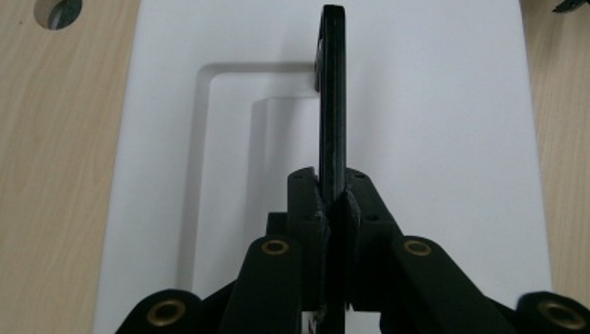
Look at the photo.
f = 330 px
Please report the distance between the lens and the white lid at <447, 142>. (Unit: centimeters) Answer in JSON.
Answer:
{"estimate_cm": 12.8}
Please report the distance between the lens and the black handle at <332, 97>. (Unit: centimeters) Answer in JSON.
Answer:
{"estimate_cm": 9.6}
Please report the distance between the lens and the spot at <229, 14>. (Unit: centimeters) Answer in JSON.
Answer:
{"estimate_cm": 16.3}
Please report the distance between the lens and the spot at <76, 170>. (Unit: centimeters) Answer in JSON.
Answer:
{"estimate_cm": 29.7}
Please report the distance between the lens and the spot at <203, 80>. (Unit: centimeters) Answer in JSON.
Answer:
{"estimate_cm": 15.2}
Please report the distance between the lens and the spot at <245, 135>. (Unit: centimeters) Answer in JSON.
Answer:
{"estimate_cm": 14.2}
From the viewpoint of this shot, is the spot at <53, 325> under 58 centimeters away? Answer in JSON.
Answer:
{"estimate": true}
